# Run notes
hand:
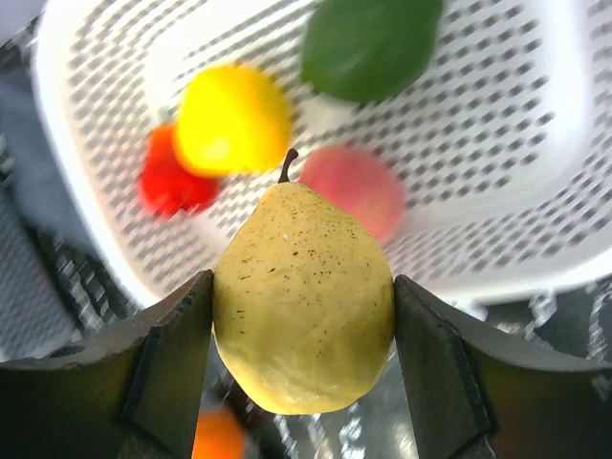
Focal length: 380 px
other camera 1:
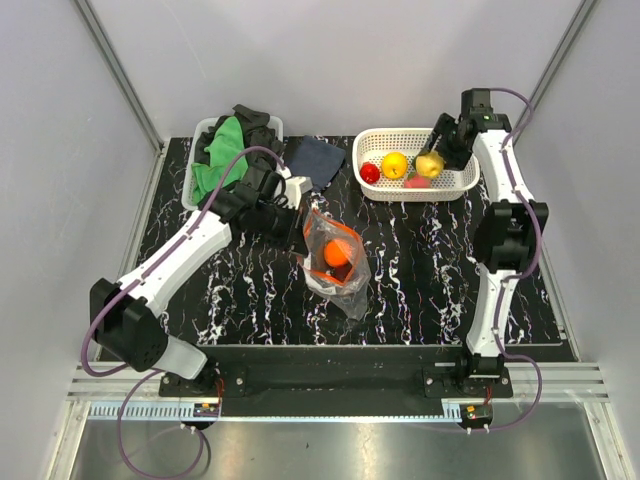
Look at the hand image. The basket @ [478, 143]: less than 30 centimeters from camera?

yes

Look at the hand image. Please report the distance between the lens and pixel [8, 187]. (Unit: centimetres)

Estimated at 44.8 centimeters.

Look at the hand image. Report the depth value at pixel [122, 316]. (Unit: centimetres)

I'd say 45.0 centimeters.

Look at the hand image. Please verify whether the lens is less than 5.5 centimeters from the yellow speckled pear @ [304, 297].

no

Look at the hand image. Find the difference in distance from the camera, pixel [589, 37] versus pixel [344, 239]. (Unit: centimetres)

Pixel [589, 37] sits 6.2 centimeters further back.

